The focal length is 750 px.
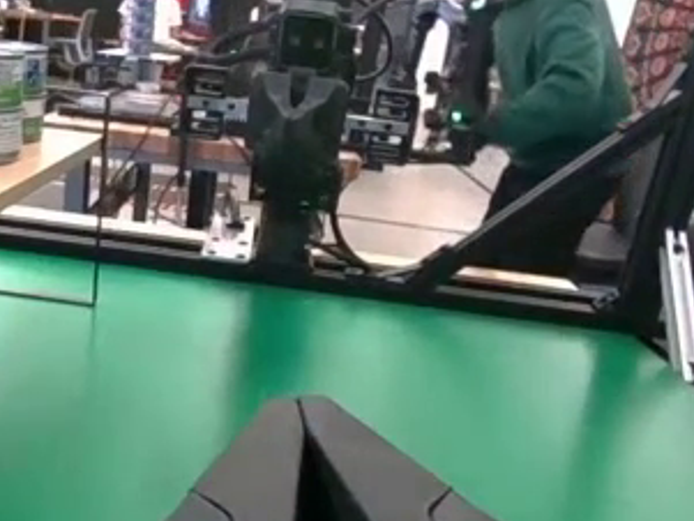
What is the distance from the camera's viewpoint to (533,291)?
0.847 metres

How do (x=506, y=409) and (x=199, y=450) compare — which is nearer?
(x=199, y=450)

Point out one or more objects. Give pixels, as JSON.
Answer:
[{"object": "green hoodie", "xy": [542, 54]}]

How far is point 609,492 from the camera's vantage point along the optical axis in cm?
47.8

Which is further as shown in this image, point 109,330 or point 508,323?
point 508,323

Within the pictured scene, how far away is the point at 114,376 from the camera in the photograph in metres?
0.507

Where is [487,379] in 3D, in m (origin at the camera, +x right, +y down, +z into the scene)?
(0.110, 0.096, 0.616)

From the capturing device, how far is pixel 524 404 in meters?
0.582

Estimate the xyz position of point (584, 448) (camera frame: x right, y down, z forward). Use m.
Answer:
(0.159, 0.128, 0.527)

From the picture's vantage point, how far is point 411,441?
19.58 inches

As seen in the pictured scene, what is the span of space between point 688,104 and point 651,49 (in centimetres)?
228.8

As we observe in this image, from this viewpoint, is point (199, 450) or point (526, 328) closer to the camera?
point (199, 450)

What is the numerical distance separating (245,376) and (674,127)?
512mm

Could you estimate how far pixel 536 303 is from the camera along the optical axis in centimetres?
81.7

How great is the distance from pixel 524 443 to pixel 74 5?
3.263 meters

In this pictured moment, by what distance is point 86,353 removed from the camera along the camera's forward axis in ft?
1.760

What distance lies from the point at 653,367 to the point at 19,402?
0.542 metres

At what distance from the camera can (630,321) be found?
81.0 cm
